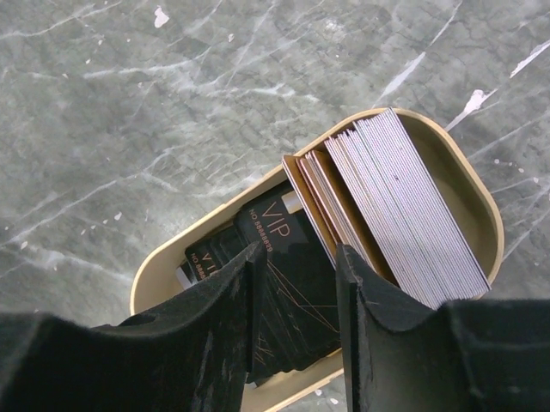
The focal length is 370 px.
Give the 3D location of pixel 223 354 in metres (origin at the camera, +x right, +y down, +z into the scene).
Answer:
(-0.011, 0.033, 0.084)

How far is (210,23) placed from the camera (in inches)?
9.61

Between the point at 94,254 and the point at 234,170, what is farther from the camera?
the point at 94,254

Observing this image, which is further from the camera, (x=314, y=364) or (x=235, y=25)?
(x=235, y=25)

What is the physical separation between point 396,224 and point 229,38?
0.165 m

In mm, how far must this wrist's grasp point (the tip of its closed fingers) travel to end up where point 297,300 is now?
65

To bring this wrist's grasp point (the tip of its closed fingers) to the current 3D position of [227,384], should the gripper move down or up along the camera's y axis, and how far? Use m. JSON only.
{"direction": "down", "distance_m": 0.023}

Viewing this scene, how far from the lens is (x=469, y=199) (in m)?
0.170

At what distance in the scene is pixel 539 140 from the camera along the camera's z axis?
0.184 m

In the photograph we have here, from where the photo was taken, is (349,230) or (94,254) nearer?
(349,230)

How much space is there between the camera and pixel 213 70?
24.4cm

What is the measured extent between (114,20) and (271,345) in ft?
0.786

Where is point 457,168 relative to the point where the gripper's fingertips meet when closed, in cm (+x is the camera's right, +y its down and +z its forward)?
(7.2, -3.5, 1.2)

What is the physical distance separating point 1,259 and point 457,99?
335 millimetres

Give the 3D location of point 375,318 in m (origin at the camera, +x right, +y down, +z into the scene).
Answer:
(0.019, 0.022, 0.069)

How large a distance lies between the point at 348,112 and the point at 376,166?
7.4 centimetres

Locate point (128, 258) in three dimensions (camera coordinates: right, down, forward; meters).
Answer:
(-0.098, 0.036, 0.264)

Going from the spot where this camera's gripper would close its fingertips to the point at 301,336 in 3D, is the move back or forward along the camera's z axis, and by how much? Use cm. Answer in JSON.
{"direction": "forward", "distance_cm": 5.4}

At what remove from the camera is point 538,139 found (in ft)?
0.603

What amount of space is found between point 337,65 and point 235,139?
3.04 inches

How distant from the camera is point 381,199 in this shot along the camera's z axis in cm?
15.2

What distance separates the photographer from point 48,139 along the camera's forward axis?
28.5 centimetres

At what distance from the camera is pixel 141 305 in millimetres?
215

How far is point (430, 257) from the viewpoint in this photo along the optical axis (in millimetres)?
146

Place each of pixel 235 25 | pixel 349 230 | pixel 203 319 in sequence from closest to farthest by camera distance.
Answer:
1. pixel 203 319
2. pixel 349 230
3. pixel 235 25

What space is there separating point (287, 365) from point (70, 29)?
27.2 centimetres

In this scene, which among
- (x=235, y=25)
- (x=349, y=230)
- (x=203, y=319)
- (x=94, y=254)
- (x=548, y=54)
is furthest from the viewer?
(x=94, y=254)
